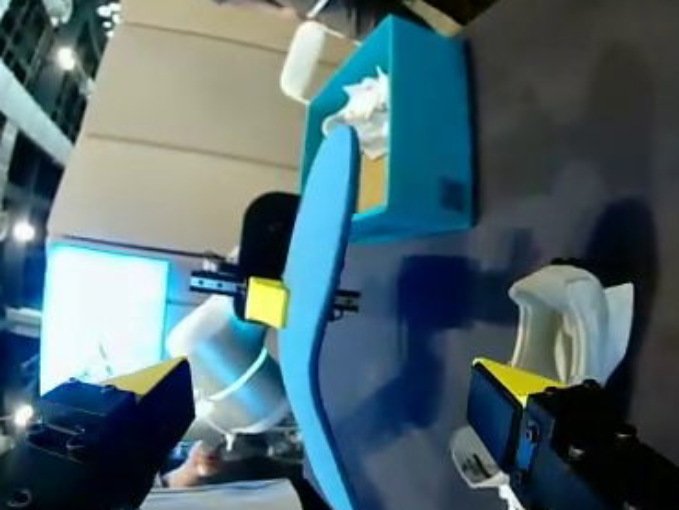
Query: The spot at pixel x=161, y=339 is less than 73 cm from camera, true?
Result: Nope
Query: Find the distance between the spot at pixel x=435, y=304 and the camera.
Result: 58 cm
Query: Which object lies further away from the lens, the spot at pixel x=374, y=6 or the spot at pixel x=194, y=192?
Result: The spot at pixel x=194, y=192
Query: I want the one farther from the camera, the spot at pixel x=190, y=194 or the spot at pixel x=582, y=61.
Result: The spot at pixel x=190, y=194
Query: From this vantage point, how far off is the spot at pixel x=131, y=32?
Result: 192 cm
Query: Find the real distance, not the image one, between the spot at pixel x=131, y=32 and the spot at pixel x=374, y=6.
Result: 175 cm
